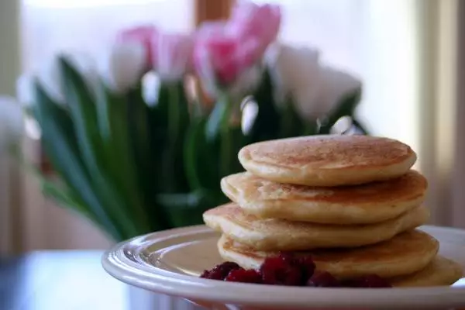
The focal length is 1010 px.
What's the distance from my viewpoint to the stack of pancakes at pixel (x=332, y=210)? Answer in a sentence.
Seen from the camera, the stack of pancakes at pixel (x=332, y=210) lies at a depth of 46.2 cm.
How far does the camera sit from the pancake at pixel (x=305, y=231)? Answer in a sentence.
From the lens, the pancake at pixel (x=305, y=231) is about 47.1 cm away.
Along the viewing direction, how far away is the berry pile at pixel (x=290, y=274)? Answer in a sentence.
The berry pile at pixel (x=290, y=274) lies at roughly 43.6 cm from the camera.
Give the depth of the spot at pixel (x=350, y=182) relative to the camera. Answer in a sentence.
The range from the camera to the spot at pixel (x=350, y=182) is 47.6 cm.
How far does the camera sit from the spot at pixel (x=304, y=229)? Answer in a sentence.
Measured from the camera, the spot at pixel (x=304, y=229) is 47.3 cm away.
Distance of the spot at pixel (x=321, y=230) from the lens? Answer in a sentence.
From the viewpoint of this photo, the spot at pixel (x=321, y=230) is 47.1 cm away.
Depth to the spot at pixel (x=376, y=263), please. Answer in a sentence.
The camera's distance to the spot at pixel (x=376, y=263) comes out to 46.7 cm.
